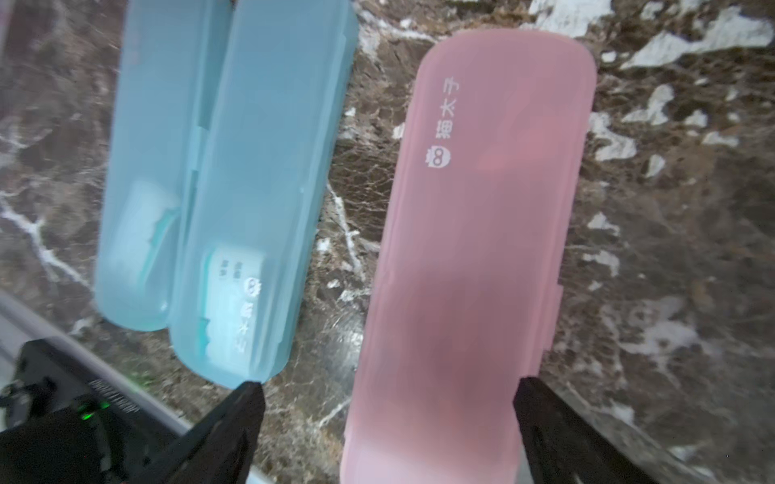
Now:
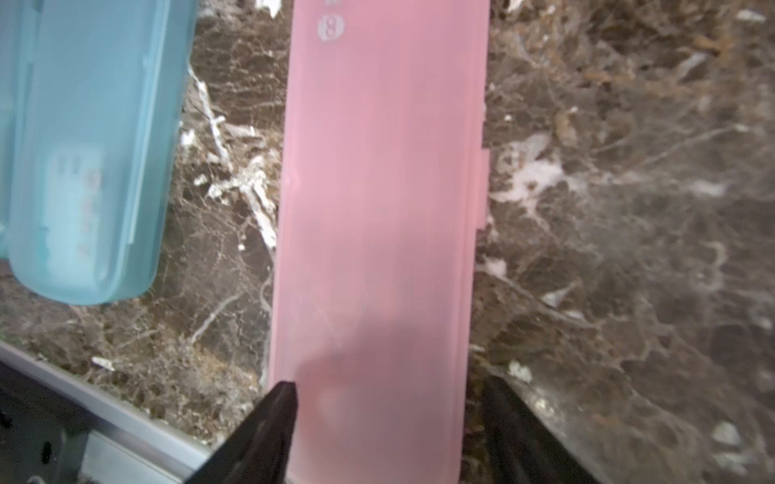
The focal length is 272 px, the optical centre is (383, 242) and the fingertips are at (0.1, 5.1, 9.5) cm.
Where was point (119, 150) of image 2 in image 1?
[274, 259]
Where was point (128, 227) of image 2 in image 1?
[278, 327]
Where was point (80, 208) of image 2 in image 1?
[239, 308]
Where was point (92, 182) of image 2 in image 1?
[251, 289]
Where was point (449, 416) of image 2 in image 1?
out of view
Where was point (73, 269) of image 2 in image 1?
[230, 358]
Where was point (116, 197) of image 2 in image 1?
[270, 299]
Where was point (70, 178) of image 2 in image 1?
[231, 281]
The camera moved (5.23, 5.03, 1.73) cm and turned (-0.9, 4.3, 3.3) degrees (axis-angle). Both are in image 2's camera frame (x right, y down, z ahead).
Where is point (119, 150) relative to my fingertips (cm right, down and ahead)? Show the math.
Match in image 1: (274, 259)
Lens distortion: small
Corrected for the turn = (274, 259) rotated by (0.9, -4.3, -3.3) degrees = (251, 262)
Disparity in x = 251 - 119 = 132 px
Pixels from centre = 251 - 383 = -132 px
Depth = (focal length * move right - pixels from centre * move ahead) / disparity = (272 * 5.23 - (-132) * 1.73) / 132 = (1422.56 - (-228.36)) / 132 = 1650.92 / 132 = 12.5 cm
Right of the camera: about -12.2 cm
Down from the camera: about -4.0 cm
Offset = (right, down, depth) - fingertips = (-12.2, -4.0, 12.5) - (0.1, 5.1, 9.5) = (-12.3, -9.1, 3.0) cm
Would closing now pinch that exact spot? no
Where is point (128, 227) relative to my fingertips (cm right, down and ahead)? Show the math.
Match in image 1: (278, 327)
Lens distortion: small
Corrected for the turn = (278, 327) rotated by (0.9, -4.3, -3.3) degrees = (260, 332)
Disparity in x = 260 - 128 = 132 px
Pixels from centre = 260 - 383 = -123 px
Depth = (focal length * move right - pixels from centre * move ahead) / disparity = (272 * 5.23 - (-123) * 1.73) / 132 = (1422.56 - (-212.79)) / 132 = 1635.35 / 132 = 12.4 cm
Right of the camera = (x - centre x) * depth / focal length = (128 - 383) * 12.4 / 272 = -11.6 cm
Down from the camera = (y - centre y) * depth / focal length = (227 - 242) * 12.4 / 272 = -0.7 cm
Offset = (right, down, depth) - fingertips = (-11.6, -0.7, 12.4) - (0.1, 5.1, 9.5) = (-11.7, -5.8, 2.9) cm
Would closing now pinch that exact spot? no
